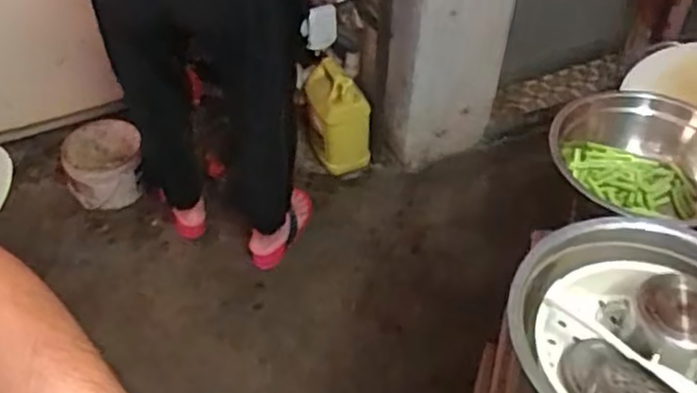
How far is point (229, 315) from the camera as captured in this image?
1754 millimetres

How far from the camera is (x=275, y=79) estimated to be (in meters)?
2.08

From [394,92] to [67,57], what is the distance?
0.92m

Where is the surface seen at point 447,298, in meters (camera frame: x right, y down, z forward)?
(0.247, 0.254, 1.737)

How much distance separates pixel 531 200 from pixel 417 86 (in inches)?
17.24

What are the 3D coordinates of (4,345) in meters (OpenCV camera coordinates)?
(-0.196, 0.085, 0.397)

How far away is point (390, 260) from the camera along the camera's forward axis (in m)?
1.85

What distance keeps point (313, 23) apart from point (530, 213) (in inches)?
31.69

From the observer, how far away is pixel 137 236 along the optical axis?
1.90m

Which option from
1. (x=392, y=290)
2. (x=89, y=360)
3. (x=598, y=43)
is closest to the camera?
(x=89, y=360)

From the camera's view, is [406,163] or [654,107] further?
[406,163]

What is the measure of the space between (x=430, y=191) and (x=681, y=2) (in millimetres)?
928

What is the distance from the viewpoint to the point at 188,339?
1700 mm

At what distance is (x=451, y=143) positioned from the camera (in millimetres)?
2073

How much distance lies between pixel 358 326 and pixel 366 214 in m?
0.35

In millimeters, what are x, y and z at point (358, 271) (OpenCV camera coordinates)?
(26, 198, 1831)

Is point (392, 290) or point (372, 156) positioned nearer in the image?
point (392, 290)

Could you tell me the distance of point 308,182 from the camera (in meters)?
2.06

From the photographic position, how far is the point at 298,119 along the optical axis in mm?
2082

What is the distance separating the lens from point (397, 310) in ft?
5.70

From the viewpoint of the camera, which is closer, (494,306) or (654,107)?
(654,107)

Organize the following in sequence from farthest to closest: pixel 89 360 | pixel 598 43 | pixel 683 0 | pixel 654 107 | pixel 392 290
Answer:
1. pixel 598 43
2. pixel 683 0
3. pixel 392 290
4. pixel 654 107
5. pixel 89 360

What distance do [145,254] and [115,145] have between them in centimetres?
41.0
